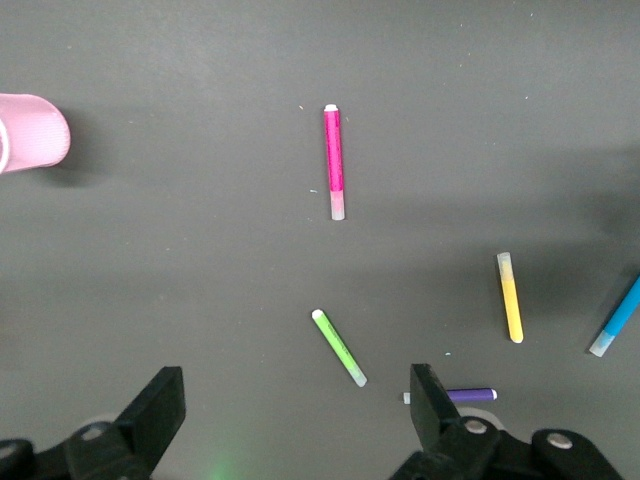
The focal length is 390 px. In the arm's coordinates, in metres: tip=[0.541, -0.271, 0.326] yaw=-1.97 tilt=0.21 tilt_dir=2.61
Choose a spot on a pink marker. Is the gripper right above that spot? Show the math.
Pink marker: at (332, 114)
Where the gripper would land: (321, 217)
Gap right in the image ≈ 0.015 m
Gap up in the image ≈ 0.121 m
Image right, in the arm's axes = (cos(yaw), sin(yaw)) = (cos(-1.97), sin(-1.97)) = (-0.389, -0.921)
Image up, in the arm's axes = (-sin(yaw), cos(yaw)) = (0.921, -0.389)
Move = gap right × image right + gap up × image up = 0.015 × (-0.389, -0.921) + 0.121 × (0.921, -0.389) = (0.106, -0.061) m
Target = tip + move = (0.541, -0.271) + (0.106, -0.061) = (0.647, -0.332) m
Distance to move = √(0.106² + (-0.061)²) = 0.122 m
Lined up (within 0.02 m)? 0.122 ≥ 0.02, so no
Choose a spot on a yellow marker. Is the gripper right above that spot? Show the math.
Yellow marker: at (516, 334)
Where the gripper would land: (321, 217)
Gap right in the image ≈ 0.259 m
Gap up in the image ≈ -0.164 m
Image right, in the arm's axes = (cos(yaw), sin(yaw)) = (cos(-1.97), sin(-1.97)) = (-0.389, -0.921)
Image up, in the arm's axes = (-sin(yaw), cos(yaw)) = (0.921, -0.389)
Move = gap right × image right + gap up × image up = 0.259 × (-0.389, -0.921) + (-0.164) × (0.921, -0.389) = (-0.252, -0.175) m
Target = tip + move = (0.541, -0.271) + (-0.252, -0.175) = (0.289, -0.446) m
Distance to move = √((-0.252)² + (-0.175)²) = 0.307 m
Lined up (within 0.02 m)? 0.307 ≥ 0.02, so no
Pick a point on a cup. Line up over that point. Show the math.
Cup: at (34, 129)
Where the gripper would land: (321, 217)
Gap right in the image ≈ -0.295 m
Gap up in the image ≈ 0.112 m
Image right, in the arm's axes = (cos(yaw), sin(yaw)) = (cos(-1.97), sin(-1.97)) = (-0.389, -0.921)
Image up, in the arm's axes = (-sin(yaw), cos(yaw)) = (0.921, -0.389)
Move = gap right × image right + gap up × image up = -0.295 × (-0.389, -0.921) + 0.112 × (0.921, -0.389) = (0.218, 0.228) m
Target = tip + move = (0.541, -0.271) + (0.218, 0.228) = (0.759, -0.043) m
Distance to move = √(0.218² + 0.228²) = 0.315 m
Lined up before the move (within 0.02 m)? 0.315 ≥ 0.02, so no
